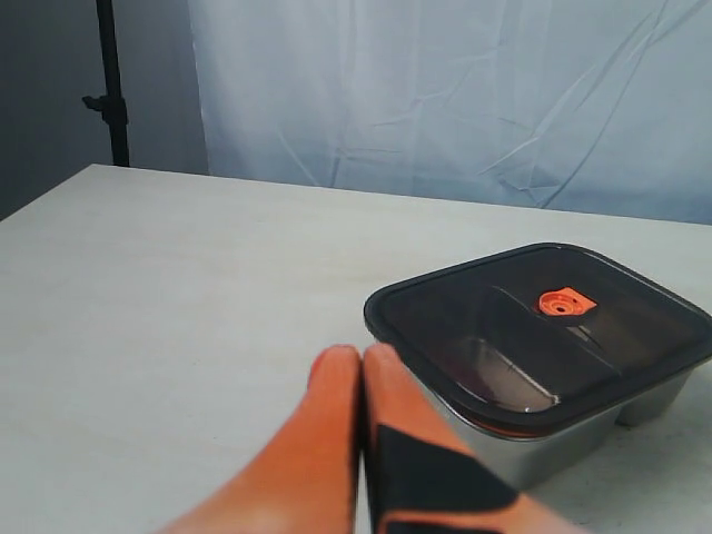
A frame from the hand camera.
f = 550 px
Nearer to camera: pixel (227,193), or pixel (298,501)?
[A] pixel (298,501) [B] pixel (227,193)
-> [A]
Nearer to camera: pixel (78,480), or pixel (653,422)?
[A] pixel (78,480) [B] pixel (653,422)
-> [A]
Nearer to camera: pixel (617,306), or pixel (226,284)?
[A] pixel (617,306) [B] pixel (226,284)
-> [A]
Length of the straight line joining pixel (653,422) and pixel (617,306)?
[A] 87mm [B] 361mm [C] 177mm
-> [A]
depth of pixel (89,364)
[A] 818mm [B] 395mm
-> [B]
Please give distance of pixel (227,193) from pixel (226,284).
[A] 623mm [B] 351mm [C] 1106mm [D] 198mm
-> [D]
